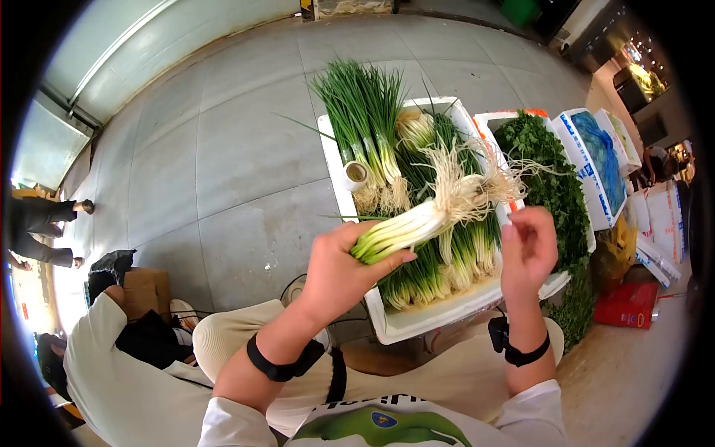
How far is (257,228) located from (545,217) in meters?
0.846

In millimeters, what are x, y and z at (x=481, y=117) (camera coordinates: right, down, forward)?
(375, -347, 562)

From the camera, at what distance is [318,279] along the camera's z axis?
230 millimetres

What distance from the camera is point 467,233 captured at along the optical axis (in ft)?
1.940

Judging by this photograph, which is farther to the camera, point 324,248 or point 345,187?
point 345,187

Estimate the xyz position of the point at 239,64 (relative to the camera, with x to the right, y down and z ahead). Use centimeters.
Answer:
(-66.4, -93.6, 90.1)

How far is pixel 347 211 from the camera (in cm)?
52.2

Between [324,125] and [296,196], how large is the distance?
34.4 cm

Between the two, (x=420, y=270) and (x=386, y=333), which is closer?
(x=386, y=333)

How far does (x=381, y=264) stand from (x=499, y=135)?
0.768m

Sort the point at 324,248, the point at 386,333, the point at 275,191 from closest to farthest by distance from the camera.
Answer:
the point at 324,248 < the point at 386,333 < the point at 275,191

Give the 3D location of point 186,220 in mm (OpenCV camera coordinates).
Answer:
(-728, -48, 777)

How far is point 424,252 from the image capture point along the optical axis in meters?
0.541

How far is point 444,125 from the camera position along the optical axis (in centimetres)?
56.7

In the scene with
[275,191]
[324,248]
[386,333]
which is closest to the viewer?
[324,248]

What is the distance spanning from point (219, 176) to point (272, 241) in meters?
0.386

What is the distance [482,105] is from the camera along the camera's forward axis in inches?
36.00

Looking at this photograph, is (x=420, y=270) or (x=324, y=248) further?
(x=420, y=270)

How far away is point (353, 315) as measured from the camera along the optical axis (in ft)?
2.508

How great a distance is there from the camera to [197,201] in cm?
80.3

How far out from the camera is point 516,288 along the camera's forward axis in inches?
8.09

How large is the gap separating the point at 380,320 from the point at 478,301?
0.822ft

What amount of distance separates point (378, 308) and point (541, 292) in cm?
49.5
